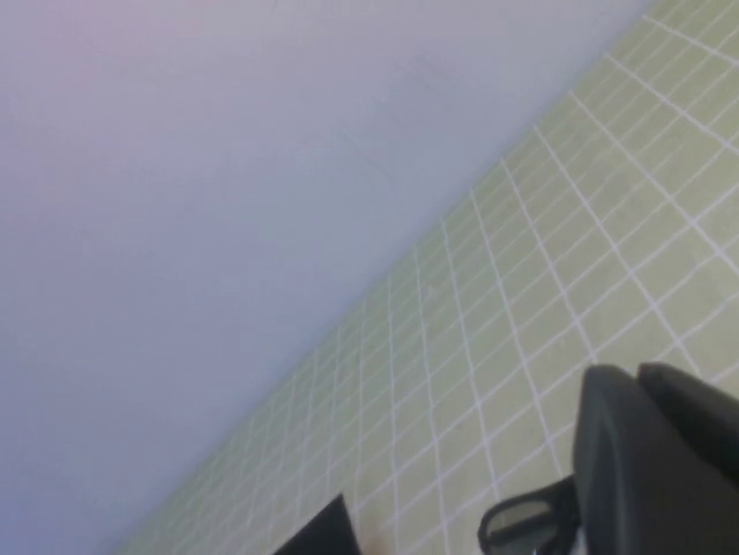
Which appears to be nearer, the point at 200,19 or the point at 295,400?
the point at 200,19

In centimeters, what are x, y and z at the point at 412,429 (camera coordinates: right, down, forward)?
(3.9, 11.7, 60.0)

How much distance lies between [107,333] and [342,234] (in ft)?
1.10

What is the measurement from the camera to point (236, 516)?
805 mm

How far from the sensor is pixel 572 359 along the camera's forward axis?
47.8 cm

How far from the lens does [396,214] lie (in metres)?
0.84

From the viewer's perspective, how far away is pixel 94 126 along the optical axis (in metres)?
0.78

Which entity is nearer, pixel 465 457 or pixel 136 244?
pixel 465 457

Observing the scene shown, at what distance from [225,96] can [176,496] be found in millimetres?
610

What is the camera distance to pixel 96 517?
1.08 metres

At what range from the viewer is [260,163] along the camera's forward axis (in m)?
0.81

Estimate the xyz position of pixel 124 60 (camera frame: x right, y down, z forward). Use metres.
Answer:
(-0.255, -0.243, 0.741)

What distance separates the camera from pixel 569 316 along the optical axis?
1.685 feet

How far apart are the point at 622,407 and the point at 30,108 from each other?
80.0cm

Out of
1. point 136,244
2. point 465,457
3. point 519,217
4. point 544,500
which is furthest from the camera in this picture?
point 136,244

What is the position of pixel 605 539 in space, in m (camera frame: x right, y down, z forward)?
(0.035, 0.036, 0.104)

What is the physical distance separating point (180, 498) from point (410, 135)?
62.2 centimetres

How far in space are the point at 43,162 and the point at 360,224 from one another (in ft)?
1.20

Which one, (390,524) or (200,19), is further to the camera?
(200,19)

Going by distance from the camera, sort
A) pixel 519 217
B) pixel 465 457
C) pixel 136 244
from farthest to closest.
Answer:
pixel 136 244 > pixel 519 217 > pixel 465 457

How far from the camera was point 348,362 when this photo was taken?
823 mm

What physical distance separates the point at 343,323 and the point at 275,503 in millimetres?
268

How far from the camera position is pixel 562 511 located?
383 millimetres
